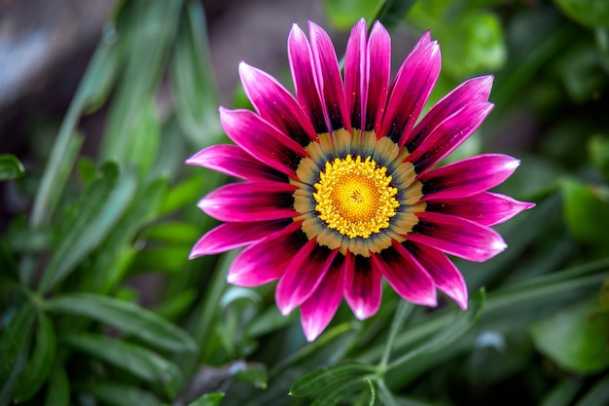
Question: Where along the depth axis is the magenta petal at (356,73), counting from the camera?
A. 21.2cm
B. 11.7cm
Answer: A

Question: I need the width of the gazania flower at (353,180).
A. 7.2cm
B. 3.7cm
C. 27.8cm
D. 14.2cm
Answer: A

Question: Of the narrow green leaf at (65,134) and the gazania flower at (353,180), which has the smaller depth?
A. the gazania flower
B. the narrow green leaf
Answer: A

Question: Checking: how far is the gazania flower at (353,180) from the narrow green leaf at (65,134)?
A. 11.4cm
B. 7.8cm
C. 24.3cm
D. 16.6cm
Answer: A

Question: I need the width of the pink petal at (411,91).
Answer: 0.9cm.

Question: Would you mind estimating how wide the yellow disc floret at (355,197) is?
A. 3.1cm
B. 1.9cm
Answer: B

